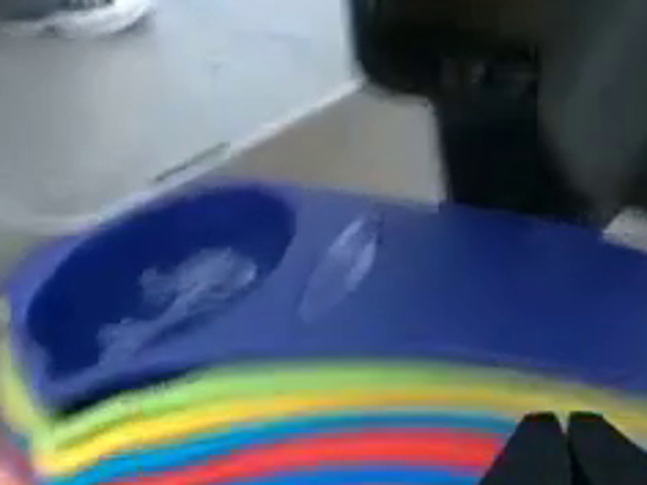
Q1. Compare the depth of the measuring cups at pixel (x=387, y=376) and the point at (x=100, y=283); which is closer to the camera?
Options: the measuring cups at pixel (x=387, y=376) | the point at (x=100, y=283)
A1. the measuring cups at pixel (x=387, y=376)

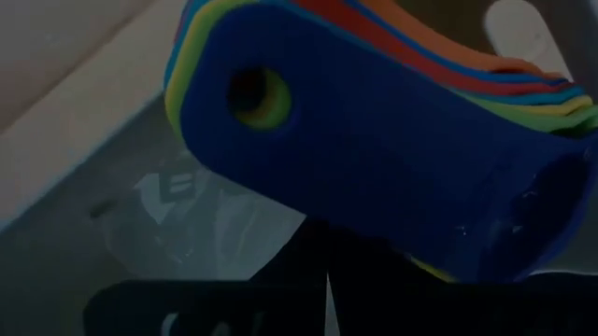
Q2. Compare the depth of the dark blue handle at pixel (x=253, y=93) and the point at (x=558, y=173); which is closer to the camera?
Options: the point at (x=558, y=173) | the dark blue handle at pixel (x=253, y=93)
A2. the dark blue handle at pixel (x=253, y=93)

